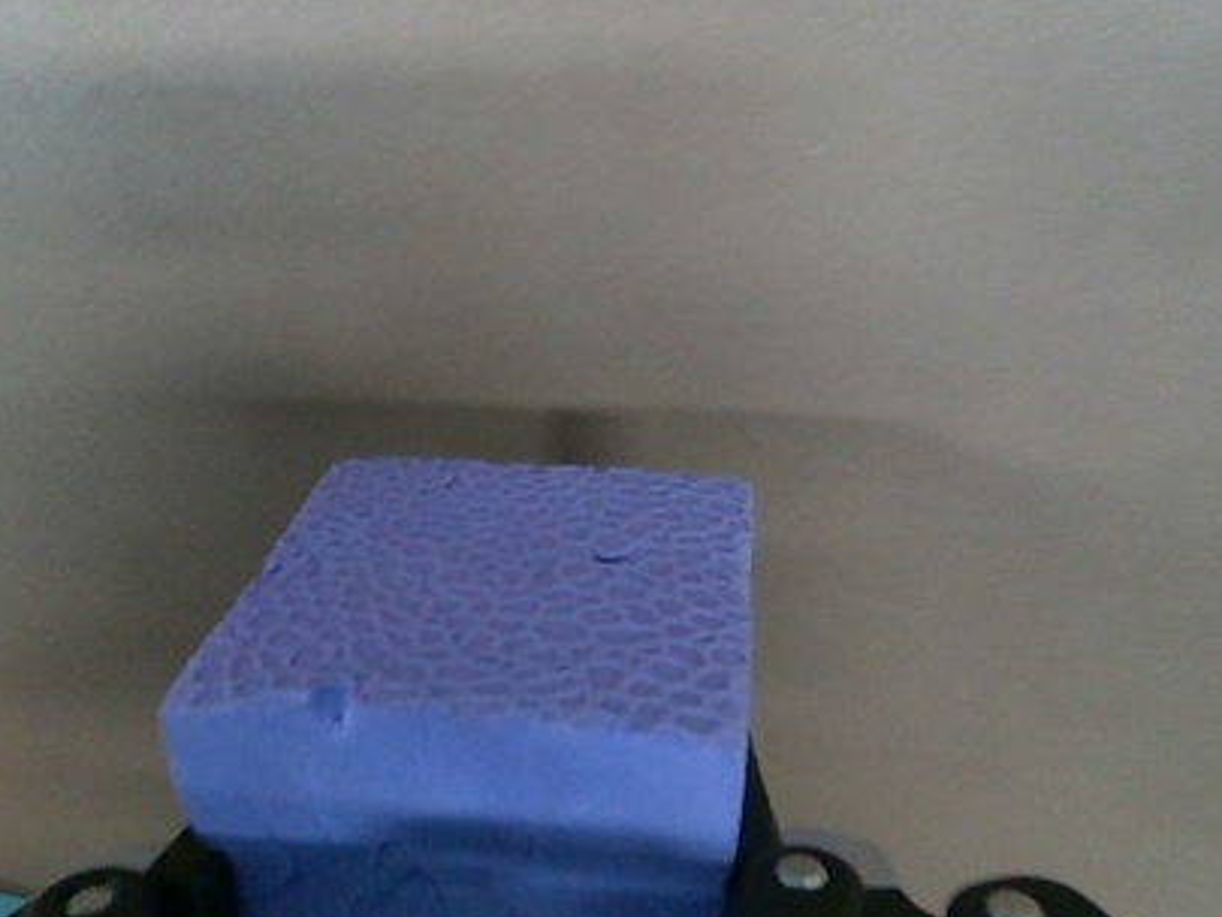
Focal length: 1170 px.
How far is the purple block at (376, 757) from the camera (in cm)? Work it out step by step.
True size: about 5.4 cm
Opposite edges: (170, 757), (743, 757)
Size in the image = 743 - 170 = 573 px
Depth = focal length * true size / size in the image = 1170 * 5.4 / 573 = 11.0 cm
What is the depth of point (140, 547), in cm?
23.3
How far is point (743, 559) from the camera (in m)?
0.132
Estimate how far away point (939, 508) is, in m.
0.205
